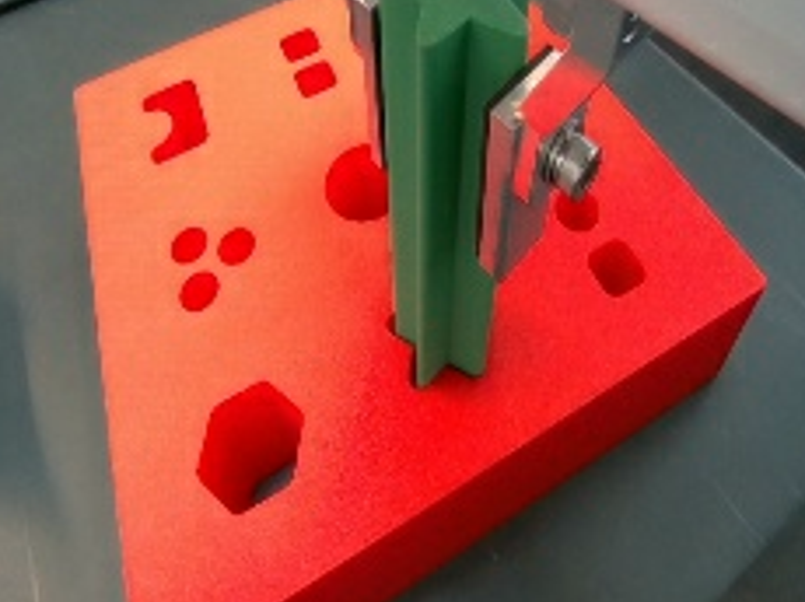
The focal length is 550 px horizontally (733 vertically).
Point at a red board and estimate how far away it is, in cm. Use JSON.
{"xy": [246, 337], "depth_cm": 19.8}
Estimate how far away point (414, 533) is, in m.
0.173
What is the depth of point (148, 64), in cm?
27.8
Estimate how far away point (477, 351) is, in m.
0.177
